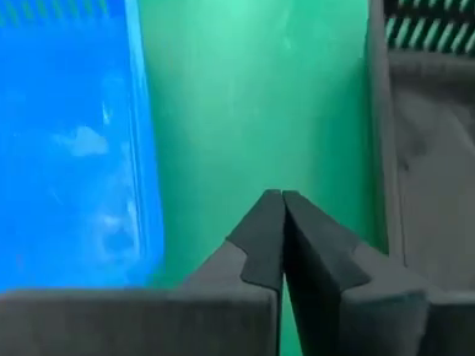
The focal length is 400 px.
1. fingertips to the blue basket near (5, 200), forward component along the gripper's pointing direction only?
(A) 2 centimetres
(B) 4 centimetres
(B) 4 centimetres
2. What direction, left or right, puts the gripper in line with the blue basket near (5, 200)?
(A) right
(B) left
(B) left
